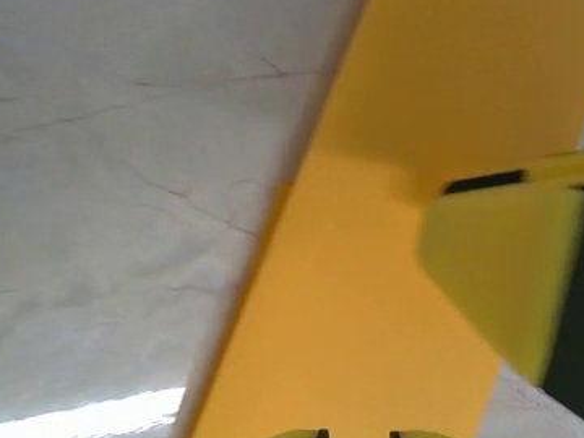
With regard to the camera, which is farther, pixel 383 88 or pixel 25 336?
pixel 383 88

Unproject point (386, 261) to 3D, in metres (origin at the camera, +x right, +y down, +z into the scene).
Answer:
(0.029, 0.013, 0.194)

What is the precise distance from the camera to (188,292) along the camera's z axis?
6.17 inches

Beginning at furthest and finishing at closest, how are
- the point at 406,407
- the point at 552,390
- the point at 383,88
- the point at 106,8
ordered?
the point at 406,407 → the point at 383,88 → the point at 106,8 → the point at 552,390

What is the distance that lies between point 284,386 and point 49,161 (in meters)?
0.087

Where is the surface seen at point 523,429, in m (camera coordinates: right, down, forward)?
(0.096, 0.087, 0.256)

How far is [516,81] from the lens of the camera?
0.216 m

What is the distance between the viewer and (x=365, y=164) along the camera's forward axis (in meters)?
0.183

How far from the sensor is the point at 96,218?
0.141 metres

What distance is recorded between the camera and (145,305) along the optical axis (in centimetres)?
15.1

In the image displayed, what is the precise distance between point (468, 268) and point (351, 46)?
80 millimetres

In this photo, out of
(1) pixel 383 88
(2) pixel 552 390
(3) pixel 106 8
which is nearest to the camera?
(2) pixel 552 390

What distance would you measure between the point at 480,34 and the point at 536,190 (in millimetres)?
111

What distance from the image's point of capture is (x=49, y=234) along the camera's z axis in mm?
136

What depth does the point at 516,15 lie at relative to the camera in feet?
0.689

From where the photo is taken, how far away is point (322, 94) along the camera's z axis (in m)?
0.170

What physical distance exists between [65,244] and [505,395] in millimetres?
180

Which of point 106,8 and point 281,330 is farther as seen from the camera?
point 281,330

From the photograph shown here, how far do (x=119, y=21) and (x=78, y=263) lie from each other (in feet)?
0.170

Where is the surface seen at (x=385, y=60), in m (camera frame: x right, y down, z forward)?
(0.027, -0.045, 0.180)

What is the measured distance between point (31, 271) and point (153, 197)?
30 mm

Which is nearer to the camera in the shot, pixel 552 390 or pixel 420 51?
pixel 552 390

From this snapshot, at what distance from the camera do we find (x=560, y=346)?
4.08 inches
